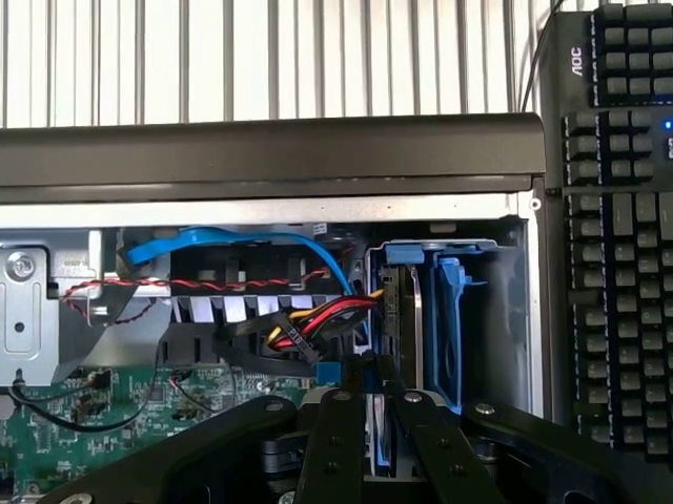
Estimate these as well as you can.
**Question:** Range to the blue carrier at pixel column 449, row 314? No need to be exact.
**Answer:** Around 22 cm.

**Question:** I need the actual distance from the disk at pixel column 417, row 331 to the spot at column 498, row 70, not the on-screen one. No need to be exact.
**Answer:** Around 28 cm.

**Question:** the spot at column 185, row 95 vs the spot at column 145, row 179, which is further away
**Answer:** The spot at column 185, row 95.

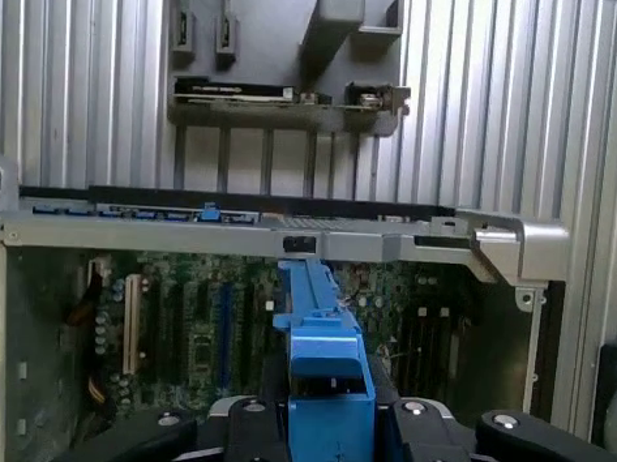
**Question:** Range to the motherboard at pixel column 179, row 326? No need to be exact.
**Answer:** Around 46 cm.

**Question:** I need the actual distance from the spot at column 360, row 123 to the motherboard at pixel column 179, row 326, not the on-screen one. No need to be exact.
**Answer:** Around 24 cm.

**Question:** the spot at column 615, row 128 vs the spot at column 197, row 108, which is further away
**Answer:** The spot at column 615, row 128.

